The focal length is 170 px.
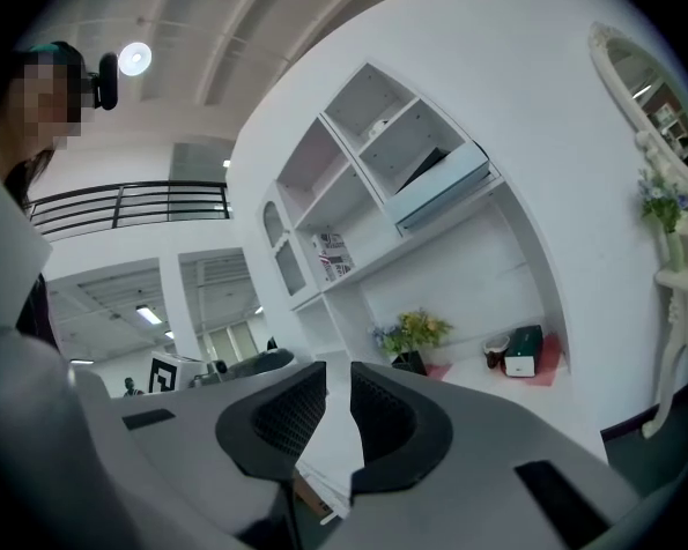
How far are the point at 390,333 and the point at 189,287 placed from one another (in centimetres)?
323.3

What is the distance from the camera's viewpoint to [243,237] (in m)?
1.971

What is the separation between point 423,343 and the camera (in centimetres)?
66.6

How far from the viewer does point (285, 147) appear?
1.158m

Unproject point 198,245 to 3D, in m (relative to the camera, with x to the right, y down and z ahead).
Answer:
(-1.715, -0.349, 1.705)

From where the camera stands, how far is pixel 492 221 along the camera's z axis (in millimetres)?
479

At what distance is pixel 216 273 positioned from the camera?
246.9cm

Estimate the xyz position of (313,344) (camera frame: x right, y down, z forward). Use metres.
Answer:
(-0.160, 0.372, 0.887)

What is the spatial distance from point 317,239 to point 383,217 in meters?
0.318

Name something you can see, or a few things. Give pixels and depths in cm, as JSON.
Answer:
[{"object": "box", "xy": [445, 187], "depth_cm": 30.2}]

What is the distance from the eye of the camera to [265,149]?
137.1 cm

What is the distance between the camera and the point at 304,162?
803 mm

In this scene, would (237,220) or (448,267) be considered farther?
(237,220)

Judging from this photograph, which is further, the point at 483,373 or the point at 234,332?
the point at 234,332

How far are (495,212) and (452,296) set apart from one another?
1.118 feet

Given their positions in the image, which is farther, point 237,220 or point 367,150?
point 237,220

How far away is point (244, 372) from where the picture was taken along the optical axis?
3.298 ft

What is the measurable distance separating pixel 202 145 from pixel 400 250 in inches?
157.16
